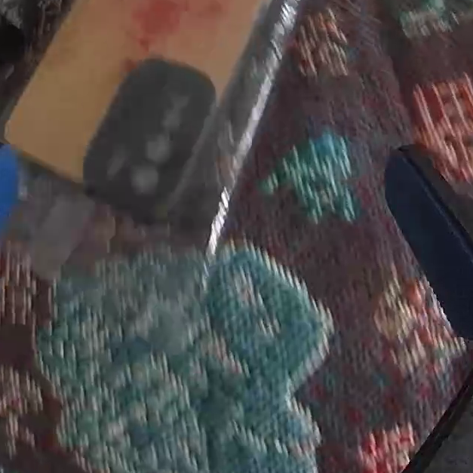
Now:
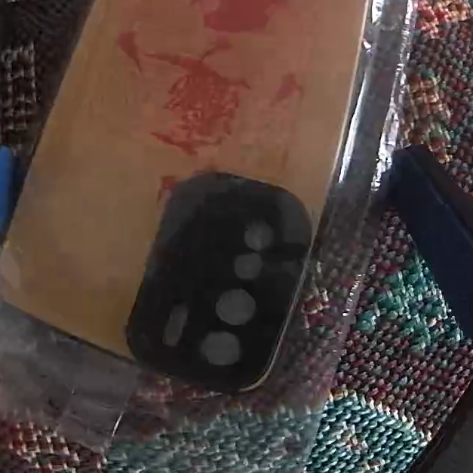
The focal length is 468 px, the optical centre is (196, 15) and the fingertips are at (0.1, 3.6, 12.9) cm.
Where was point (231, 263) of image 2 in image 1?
[160, 116]
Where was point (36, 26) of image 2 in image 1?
out of view
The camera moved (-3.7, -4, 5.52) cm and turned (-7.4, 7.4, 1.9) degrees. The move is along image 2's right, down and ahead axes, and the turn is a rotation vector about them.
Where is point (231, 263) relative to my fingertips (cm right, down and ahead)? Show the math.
Same point in image 1: (160, 116)
Lens distortion: too large to triangulate
Depth by eye ≈ 9.1 cm
Right of the camera ≈ 0.7 cm
Down from the camera ≈ 5.4 cm
From the fingertips = (right, down, depth) − fingertips = (0.7, 5.4, 9.1) − (0.1, 3.6, 12.9) = (0.6, 1.8, -3.8) cm
Between the fingers? maybe
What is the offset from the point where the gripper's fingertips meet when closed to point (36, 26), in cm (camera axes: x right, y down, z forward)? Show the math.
Same point in image 1: out of view, so can't triangulate
Depth by eye ≈ 13.4 cm
Right of the camera ≈ -4.8 cm
Down from the camera ≈ 0.3 cm
From the fingertips = (right, down, depth) − fingertips = (-4.8, 0.3, 13.4) − (0.1, 3.6, 12.9) = (-4.9, -3.3, 0.5) cm
Between the fingers? no
